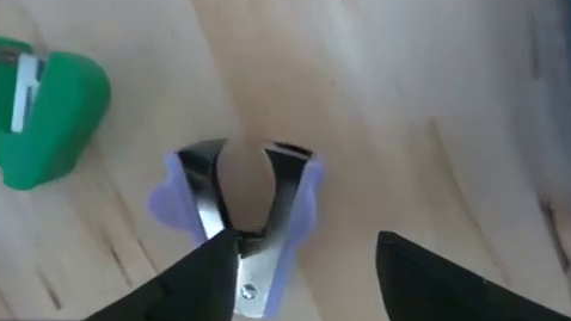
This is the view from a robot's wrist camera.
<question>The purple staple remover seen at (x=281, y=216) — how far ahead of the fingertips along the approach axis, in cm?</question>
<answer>~0.6 cm.</answer>
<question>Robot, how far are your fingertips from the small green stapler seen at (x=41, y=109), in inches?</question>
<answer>~3.2 in.</answer>
